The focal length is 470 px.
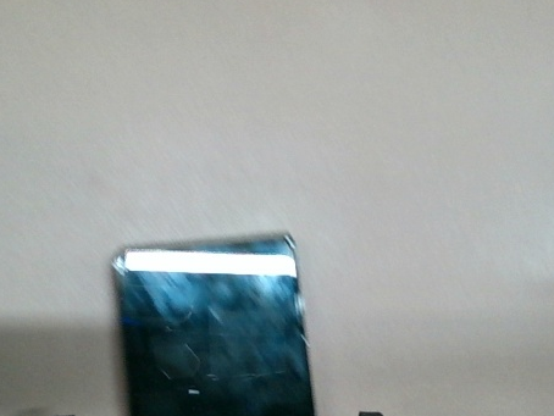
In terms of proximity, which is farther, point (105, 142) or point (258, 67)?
point (258, 67)

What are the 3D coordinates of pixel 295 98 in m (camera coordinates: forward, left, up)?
(0.216, -0.008, 0.049)

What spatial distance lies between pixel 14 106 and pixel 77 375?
0.339 feet

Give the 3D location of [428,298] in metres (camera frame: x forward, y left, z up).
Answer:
(0.222, -0.071, -0.042)

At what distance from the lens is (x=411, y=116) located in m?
0.23

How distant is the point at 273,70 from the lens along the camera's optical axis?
214 mm

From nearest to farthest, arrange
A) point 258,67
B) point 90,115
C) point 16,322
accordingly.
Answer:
1. point 16,322
2. point 90,115
3. point 258,67

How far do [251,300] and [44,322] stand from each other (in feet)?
0.26

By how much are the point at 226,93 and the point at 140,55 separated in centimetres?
3.8

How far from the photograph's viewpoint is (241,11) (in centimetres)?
21.4

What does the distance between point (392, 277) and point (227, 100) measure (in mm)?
108

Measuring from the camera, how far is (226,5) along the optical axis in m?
0.21

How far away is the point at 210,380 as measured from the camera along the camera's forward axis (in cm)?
18.0

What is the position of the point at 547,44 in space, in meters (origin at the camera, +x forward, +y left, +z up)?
(0.273, -0.147, 0.089)

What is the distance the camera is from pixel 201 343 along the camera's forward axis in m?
0.18

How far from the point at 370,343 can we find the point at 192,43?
151mm

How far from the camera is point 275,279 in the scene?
196 millimetres

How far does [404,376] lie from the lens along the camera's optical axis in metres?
0.21

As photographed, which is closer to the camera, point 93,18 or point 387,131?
point 93,18

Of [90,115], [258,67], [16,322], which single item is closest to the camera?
[16,322]

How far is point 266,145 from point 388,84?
0.233 ft

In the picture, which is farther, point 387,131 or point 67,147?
point 387,131

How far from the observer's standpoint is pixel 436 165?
23.6cm
